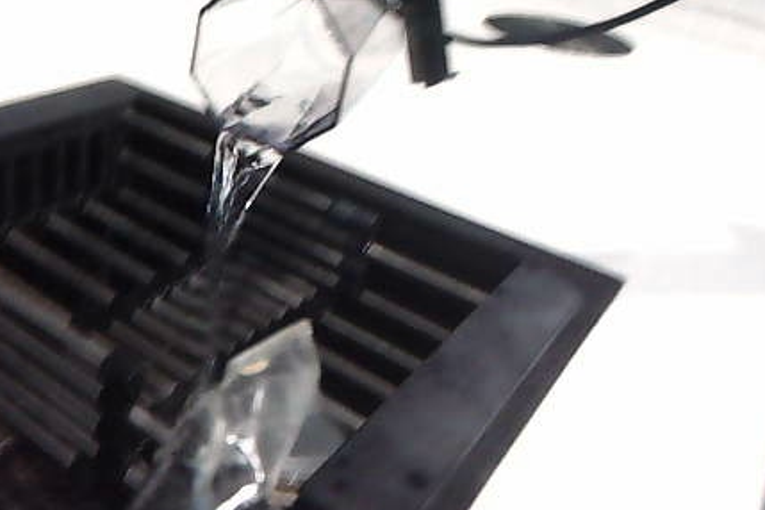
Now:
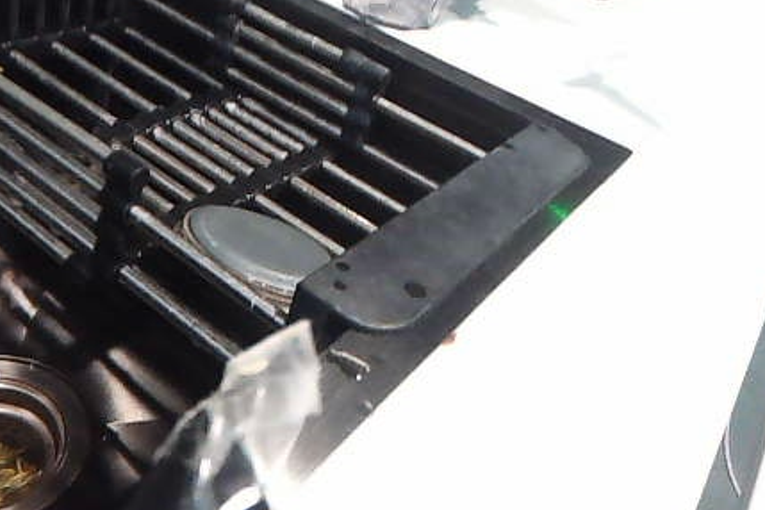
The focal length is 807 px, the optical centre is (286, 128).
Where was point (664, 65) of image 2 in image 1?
[649, 173]
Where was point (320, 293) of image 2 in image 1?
[321, 499]
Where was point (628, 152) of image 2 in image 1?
[620, 284]
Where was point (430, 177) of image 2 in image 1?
[433, 320]
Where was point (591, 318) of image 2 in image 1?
[600, 483]
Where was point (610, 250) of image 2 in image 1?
[613, 399]
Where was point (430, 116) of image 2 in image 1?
[423, 260]
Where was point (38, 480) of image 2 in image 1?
out of view
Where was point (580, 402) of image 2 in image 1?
out of view
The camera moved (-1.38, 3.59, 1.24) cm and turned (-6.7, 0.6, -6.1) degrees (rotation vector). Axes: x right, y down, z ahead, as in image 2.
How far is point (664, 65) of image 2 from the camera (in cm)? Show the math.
Same point in image 1: (649, 173)
Lens distortion: small
With the camera's turn undone = (649, 173) rotated by (6.7, -0.6, 6.1) degrees = (636, 116)
Disparity in y = 116 − 65 = 51 px
Pixels from centre = 116 − 128 = -12 px
Depth = (focal length × move down − pixels from centre × move ahead) ÷ disparity = (807 × 3.59 − (-12) × 1.24) ÷ 51 = (2897.13 − (-14.88)) ÷ 51 = 2912.01 ÷ 51 = 57.1 cm
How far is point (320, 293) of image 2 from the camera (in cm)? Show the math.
Same point in image 1: (321, 499)
Lens distortion: small
With the camera's turn undone = (321, 499) rotated by (6.7, -0.6, 6.1) degrees = (278, 391)
Disparity in y = 391 − 293 = 98 px
Pixels from centre = 391 − 128 = 263 px
Depth = (focal length × move down − pixels from centre × move ahead) ÷ disparity = (807 × 3.59 − 263 × 1.24) ÷ 98 = (2897.13 − 326.12) ÷ 98 = 2571.01 ÷ 98 = 26.2 cm
